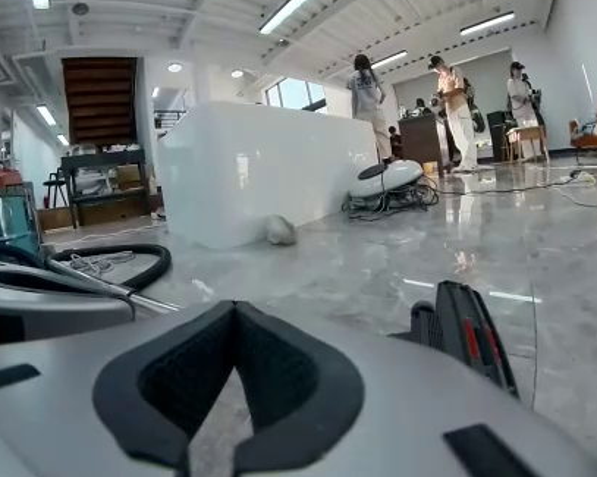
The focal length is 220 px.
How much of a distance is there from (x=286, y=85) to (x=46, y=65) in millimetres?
5457

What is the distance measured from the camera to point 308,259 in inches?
25.24

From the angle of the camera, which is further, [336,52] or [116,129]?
[336,52]

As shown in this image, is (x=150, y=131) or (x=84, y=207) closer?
(x=84, y=207)

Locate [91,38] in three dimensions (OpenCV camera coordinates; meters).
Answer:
(-2.749, -2.754, 1.403)

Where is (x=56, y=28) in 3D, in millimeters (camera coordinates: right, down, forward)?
(-3064, -2732, 936)

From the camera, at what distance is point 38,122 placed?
2323 mm

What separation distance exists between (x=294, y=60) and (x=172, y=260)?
5.129 metres

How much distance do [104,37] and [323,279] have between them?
13.433ft

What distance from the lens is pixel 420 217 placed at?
3.026ft

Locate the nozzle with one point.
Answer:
(471, 344)

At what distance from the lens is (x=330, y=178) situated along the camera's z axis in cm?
120.9

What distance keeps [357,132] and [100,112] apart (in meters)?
4.496

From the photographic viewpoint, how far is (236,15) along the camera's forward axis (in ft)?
7.275

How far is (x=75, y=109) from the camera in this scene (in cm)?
222.6

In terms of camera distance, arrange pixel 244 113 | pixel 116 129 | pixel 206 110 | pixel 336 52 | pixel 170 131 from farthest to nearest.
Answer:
pixel 336 52
pixel 116 129
pixel 170 131
pixel 244 113
pixel 206 110

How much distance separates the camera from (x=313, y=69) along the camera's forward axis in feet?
14.989

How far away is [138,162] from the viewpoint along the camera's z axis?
82.04 inches
